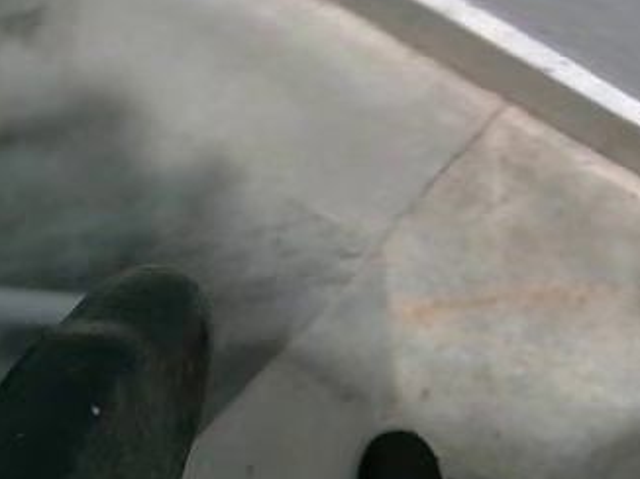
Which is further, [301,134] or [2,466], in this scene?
[301,134]

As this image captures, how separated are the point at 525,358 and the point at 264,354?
8.69 inches

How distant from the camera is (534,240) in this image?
0.68 metres

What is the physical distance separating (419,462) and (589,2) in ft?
1.23

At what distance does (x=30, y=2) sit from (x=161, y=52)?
18.1 cm

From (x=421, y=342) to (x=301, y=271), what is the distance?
0.12 metres

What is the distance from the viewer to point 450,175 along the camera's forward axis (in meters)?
0.69

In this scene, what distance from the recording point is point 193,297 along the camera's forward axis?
0.10 metres

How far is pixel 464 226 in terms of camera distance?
68.4 centimetres

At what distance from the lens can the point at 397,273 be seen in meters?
0.68

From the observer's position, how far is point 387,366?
667 mm

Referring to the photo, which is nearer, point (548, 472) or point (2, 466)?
point (2, 466)

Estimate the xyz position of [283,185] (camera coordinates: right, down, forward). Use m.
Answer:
(-0.030, -0.047, 0.704)

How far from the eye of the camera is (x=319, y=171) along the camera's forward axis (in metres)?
0.70

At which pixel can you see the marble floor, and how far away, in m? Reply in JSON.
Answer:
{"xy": [521, 307], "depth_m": 0.668}

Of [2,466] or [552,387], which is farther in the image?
[552,387]

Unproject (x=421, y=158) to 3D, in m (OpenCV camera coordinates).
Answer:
(0.090, -0.072, 0.698)

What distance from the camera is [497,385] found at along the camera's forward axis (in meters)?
0.66
